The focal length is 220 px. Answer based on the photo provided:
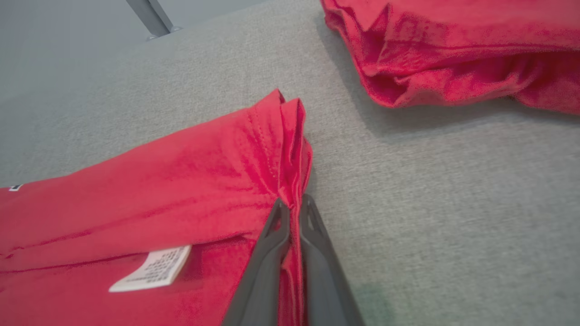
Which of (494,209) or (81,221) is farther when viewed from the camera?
(81,221)

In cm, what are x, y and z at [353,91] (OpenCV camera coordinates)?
(4.1, -5.8, 14.6)

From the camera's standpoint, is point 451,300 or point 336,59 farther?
point 336,59

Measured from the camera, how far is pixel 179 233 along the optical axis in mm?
120

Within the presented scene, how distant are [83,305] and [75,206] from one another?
0.206 feet

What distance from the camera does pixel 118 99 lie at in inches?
7.93

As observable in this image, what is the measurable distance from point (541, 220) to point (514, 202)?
0.041ft

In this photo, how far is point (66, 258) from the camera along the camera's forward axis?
4.99 inches

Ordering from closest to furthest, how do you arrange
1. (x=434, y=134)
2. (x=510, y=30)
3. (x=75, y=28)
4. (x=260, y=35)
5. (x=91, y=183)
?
(x=510, y=30) → (x=434, y=134) → (x=91, y=183) → (x=260, y=35) → (x=75, y=28)

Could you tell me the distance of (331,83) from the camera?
154mm

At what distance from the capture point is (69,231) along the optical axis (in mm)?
133

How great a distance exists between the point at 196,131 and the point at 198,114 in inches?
1.17

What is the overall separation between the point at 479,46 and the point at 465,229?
7.8 centimetres

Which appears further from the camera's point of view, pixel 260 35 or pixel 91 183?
pixel 260 35

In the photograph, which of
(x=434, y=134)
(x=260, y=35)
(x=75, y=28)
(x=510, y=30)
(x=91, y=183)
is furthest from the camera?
(x=75, y=28)

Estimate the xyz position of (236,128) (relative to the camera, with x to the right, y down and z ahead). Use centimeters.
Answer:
(-3.2, -3.0, 13.3)

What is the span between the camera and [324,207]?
0.115 meters

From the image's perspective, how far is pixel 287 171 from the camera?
0.373 ft

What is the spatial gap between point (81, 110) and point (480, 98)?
310 mm

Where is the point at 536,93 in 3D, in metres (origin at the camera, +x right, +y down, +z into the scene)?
(0.121, -0.042, 0.104)

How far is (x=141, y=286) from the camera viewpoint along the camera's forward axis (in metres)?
0.103

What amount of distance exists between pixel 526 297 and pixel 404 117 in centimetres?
9.9

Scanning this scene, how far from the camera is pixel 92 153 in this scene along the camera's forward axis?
0.170 metres
